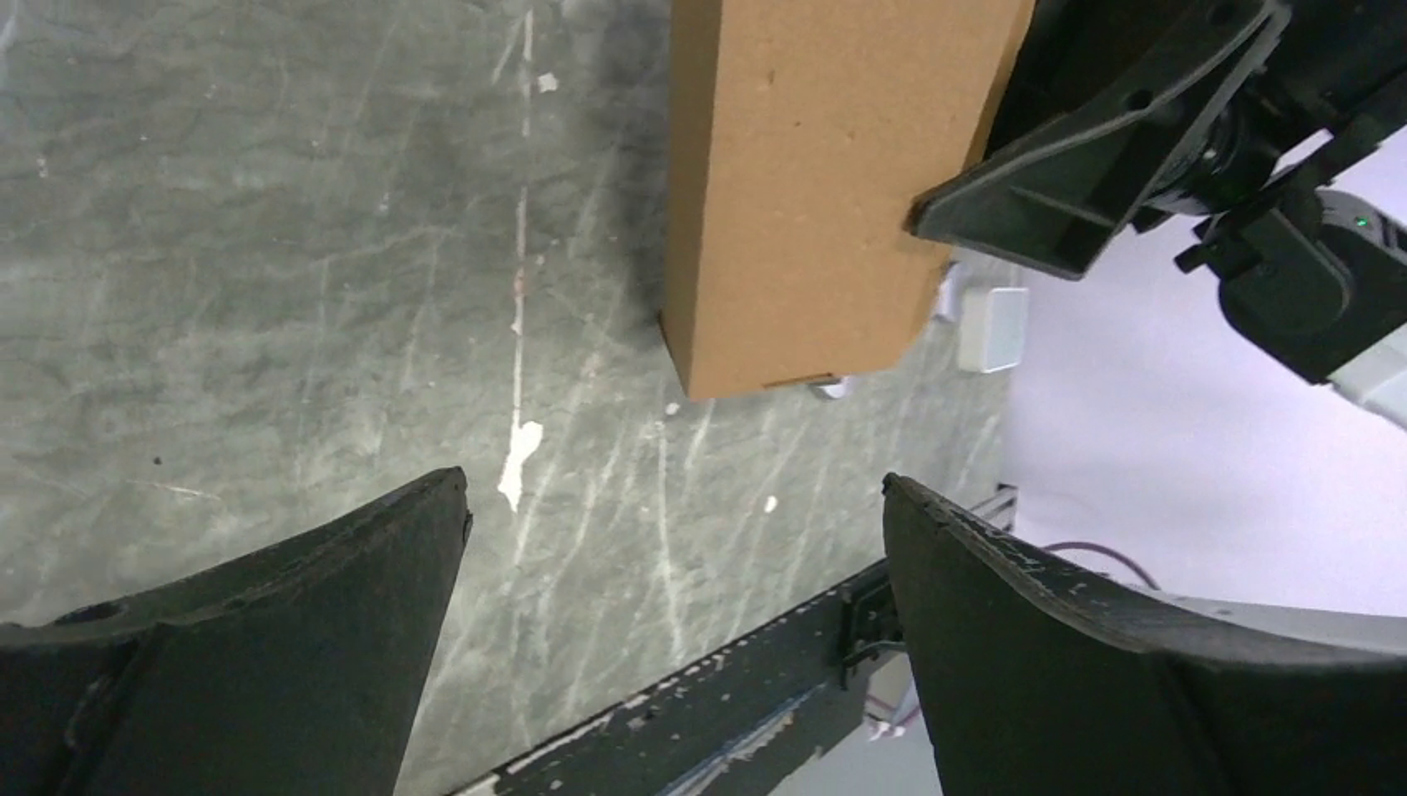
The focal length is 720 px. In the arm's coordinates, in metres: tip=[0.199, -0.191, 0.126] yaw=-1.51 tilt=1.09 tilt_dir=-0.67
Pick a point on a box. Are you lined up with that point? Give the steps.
Box: pixel (833, 95)
Where the gripper would land if lowered vertically: (384, 416)
Error right in the image ≈ 0.081 m
Error up in the image ≈ 0.095 m
Image right, in the arm's axes = (cos(yaw), sin(yaw)) = (cos(-1.51), sin(-1.51)) = (0.061, -0.998)
Image up, in the arm's axes = (-sin(yaw), cos(yaw)) = (0.998, 0.061)
Move = error right × image right + error up × image up = 0.081 × (0.061, -0.998) + 0.095 × (0.998, 0.061) = (0.100, -0.075) m
Target = tip + move = (0.199, -0.191) + (0.100, -0.075) = (0.299, -0.266) m
Length of the move = √(0.100² + (-0.075)²) = 0.125 m
Lined up (within 0.02 m)? 0.125 ≥ 0.02, so no
